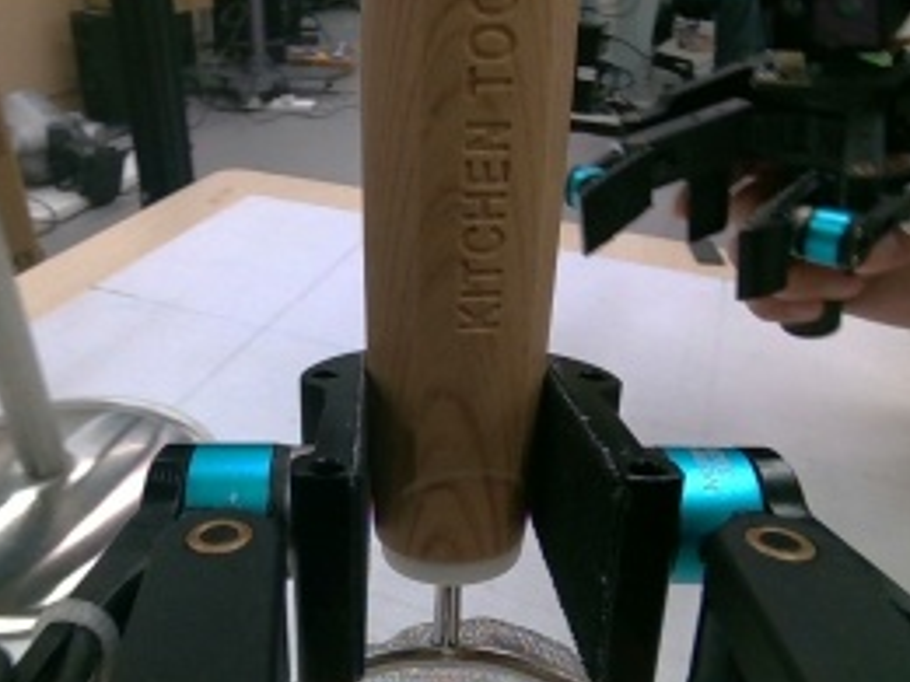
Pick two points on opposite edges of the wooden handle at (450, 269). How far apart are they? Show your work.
Physical size: about 2.3 cm
Endpoints: (364, 265), (556, 275)
Size in pixels = sqrt((556 - 364)^2 + (275 - 265)^2) = 192 px
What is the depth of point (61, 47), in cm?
293.9
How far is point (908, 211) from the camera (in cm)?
22.7
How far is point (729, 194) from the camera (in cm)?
29.8
